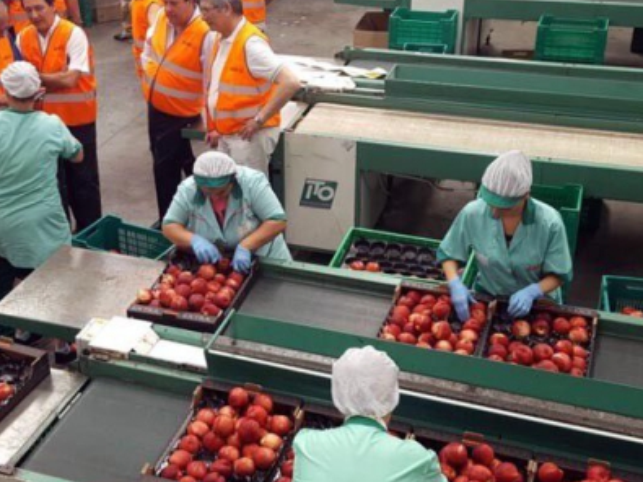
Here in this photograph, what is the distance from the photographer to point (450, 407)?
3056mm

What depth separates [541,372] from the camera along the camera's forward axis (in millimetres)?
2993

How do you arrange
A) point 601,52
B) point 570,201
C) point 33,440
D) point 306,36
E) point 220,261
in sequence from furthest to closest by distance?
point 306,36
point 601,52
point 570,201
point 220,261
point 33,440

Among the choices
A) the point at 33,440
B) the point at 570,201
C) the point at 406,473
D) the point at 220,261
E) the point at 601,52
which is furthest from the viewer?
the point at 601,52

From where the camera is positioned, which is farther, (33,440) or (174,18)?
(174,18)

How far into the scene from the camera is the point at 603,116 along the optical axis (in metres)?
5.60

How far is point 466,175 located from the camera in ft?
17.1

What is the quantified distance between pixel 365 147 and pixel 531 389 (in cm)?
252

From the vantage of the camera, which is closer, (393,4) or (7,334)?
(7,334)

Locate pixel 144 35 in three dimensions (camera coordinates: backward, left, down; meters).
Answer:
(-6.07, 1.24, -1.44)

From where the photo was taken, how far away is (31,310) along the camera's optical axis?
4000 mm

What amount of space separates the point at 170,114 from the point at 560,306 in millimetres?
3022

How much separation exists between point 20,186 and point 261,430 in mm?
2160

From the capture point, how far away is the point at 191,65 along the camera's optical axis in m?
5.32

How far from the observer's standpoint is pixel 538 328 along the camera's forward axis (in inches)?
139

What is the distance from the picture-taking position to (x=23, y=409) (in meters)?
3.52

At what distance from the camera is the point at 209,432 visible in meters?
3.13

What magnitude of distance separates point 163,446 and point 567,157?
308 centimetres

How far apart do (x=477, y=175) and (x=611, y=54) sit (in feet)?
18.6

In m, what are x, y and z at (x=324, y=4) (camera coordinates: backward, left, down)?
(-11.24, -0.04, -3.09)

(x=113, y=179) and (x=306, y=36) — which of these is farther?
(x=306, y=36)

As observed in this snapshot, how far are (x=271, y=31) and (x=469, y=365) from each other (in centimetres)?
777

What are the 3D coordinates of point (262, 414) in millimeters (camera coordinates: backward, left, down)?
(-3155, 208, 618)
